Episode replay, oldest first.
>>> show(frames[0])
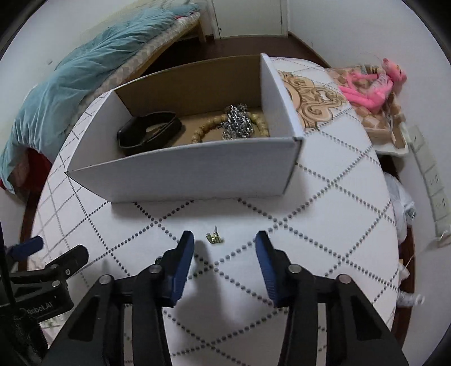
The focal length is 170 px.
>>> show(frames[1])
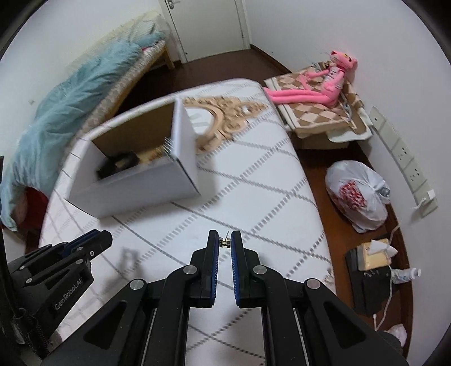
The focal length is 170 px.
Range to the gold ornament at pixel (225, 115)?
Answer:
0.27 metres.
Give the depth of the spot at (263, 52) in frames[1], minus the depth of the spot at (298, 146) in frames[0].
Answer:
1.31 metres.
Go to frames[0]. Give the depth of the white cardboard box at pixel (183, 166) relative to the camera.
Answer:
0.10 metres.
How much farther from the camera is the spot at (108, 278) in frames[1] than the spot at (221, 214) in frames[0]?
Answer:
0.03 metres.
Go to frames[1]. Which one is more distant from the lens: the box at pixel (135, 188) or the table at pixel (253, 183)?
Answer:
The table.
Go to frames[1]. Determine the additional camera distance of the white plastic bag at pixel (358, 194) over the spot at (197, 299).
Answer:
0.35 metres.
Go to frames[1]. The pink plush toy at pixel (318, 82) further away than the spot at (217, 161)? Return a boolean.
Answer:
True
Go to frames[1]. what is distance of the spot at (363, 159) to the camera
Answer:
0.60 metres.
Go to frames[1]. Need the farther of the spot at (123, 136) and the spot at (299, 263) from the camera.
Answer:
The spot at (123, 136).
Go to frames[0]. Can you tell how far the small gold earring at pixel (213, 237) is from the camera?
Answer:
0.13 metres.
